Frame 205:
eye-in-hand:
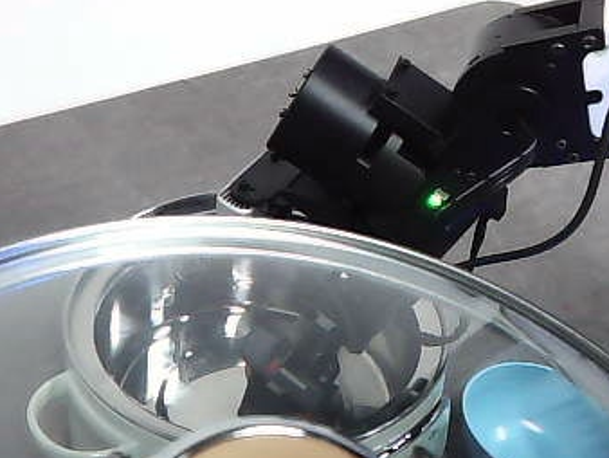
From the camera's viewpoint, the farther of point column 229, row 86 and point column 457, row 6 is point column 457, row 6.
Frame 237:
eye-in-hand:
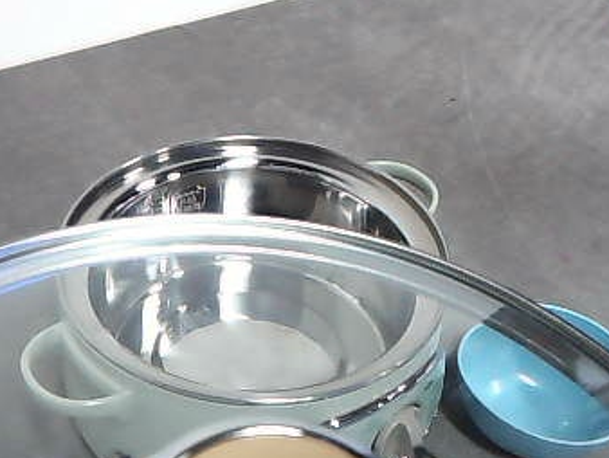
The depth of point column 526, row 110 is 89.0 centimeters.
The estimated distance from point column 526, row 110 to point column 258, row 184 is 42.7 centimeters.
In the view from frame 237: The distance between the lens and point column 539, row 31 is 102.5 centimeters.
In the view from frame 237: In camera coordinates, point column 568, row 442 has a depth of 51.1 centimeters.
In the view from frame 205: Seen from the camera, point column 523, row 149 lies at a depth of 41.4 centimeters.
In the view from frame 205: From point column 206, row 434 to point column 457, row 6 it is 119.7 centimeters.
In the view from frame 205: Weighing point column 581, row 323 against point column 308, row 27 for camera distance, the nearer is point column 581, row 323.
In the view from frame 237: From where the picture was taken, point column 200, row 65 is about 91.6 centimeters away.
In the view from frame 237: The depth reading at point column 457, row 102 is 89.3 centimeters.
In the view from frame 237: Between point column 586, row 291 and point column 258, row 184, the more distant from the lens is point column 586, row 291.
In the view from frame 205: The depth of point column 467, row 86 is 40.6 centimeters.
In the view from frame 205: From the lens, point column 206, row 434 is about 11.1 centimeters away.
